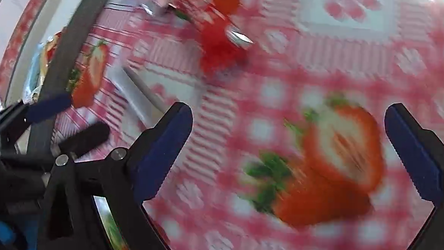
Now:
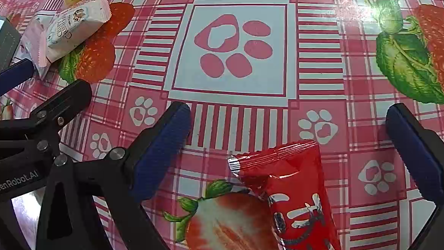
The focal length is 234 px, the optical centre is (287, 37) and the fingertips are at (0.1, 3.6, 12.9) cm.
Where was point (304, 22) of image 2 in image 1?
out of view
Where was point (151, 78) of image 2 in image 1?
[284, 15]
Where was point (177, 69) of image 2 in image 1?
[307, 10]
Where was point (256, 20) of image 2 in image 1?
out of view
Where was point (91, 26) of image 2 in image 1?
out of view
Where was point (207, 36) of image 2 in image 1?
out of view
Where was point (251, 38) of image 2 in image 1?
out of view
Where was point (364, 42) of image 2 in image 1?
[443, 9]
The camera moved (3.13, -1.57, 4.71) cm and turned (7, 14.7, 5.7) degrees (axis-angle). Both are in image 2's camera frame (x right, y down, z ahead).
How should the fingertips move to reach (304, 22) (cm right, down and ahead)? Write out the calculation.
Match in image 1: out of view, so can't triangulate
Depth ≈ 14.5 cm
Right of the camera = (x − centre x) × depth ÷ focal length = (304 − 287) × 14.5 ÷ 234 = 1.1 cm
Down from the camera = (y − centre y) × depth ÷ focal length = (22 − 37) × 14.5 ÷ 234 = -0.9 cm
From the fingertips = (right, down, depth) − fingertips = (1.1, -0.9, 14.5) − (0.1, 3.6, 12.9) = (1.0, -4.5, 1.6) cm
If I closed now, would that point be between the fingertips? no
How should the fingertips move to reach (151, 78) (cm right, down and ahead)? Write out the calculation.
Match in image 1: (284, 15)
Lens distortion: too large to triangulate
Depth ≈ 12.1 cm
Right of the camera ≈ -8.1 cm
Down from the camera ≈ 2.5 cm
From the fingertips = (right, down, depth) − fingertips = (-8.1, 2.5, 12.1) − (0.1, 3.6, 12.9) = (-8.2, -1.1, -0.8) cm
If I closed now, would that point be between the fingertips? no
